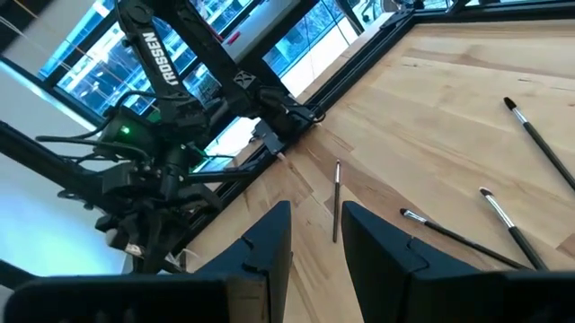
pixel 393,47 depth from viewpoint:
63.3 cm
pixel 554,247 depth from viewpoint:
24.1 cm
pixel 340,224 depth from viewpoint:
41.1 cm
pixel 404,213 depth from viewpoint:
35.2 cm
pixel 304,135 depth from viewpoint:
64.1 cm
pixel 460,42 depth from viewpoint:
49.2 cm
